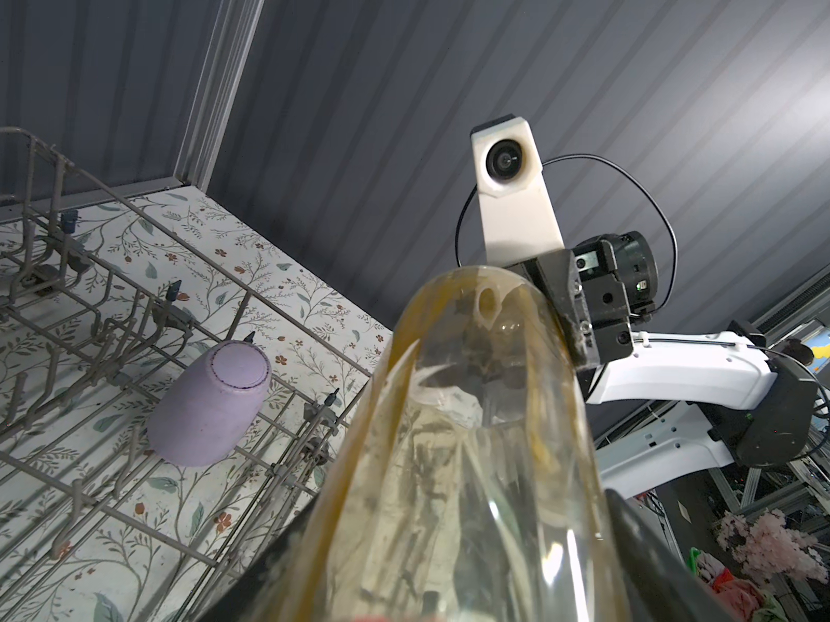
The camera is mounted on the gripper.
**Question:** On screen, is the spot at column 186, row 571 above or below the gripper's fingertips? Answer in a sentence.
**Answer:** The spot at column 186, row 571 appears below the gripper's fingertips in the image.

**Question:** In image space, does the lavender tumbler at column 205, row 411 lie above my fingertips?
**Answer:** Yes.

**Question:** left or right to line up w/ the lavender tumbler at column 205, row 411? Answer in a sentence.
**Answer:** To reach the lavender tumbler at column 205, row 411, the hand has to go left.

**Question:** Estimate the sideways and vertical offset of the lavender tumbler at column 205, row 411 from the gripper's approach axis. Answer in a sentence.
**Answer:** The sideways and vertical offset from the gripper's axis to the lavender tumbler at column 205, row 411 is 8.4 in left and 4.4 in down.

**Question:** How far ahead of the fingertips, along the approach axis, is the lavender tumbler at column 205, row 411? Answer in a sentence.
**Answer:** Along the gripper's pointing direction, the lavender tumbler at column 205, row 411 lies ahead of the fingertips by 6.3 in.

